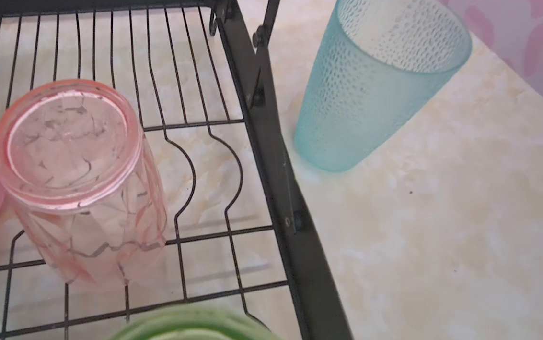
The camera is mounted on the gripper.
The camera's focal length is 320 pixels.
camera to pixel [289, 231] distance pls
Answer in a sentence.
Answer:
The distance between the lens and pixel [289, 231] is 200 millimetres.
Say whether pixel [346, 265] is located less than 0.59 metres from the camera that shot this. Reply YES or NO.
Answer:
YES
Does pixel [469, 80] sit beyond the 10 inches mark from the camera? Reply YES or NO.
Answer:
YES
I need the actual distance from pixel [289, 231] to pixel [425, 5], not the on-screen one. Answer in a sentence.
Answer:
The estimated distance from pixel [425, 5] to pixel [289, 231] is 162 millimetres.
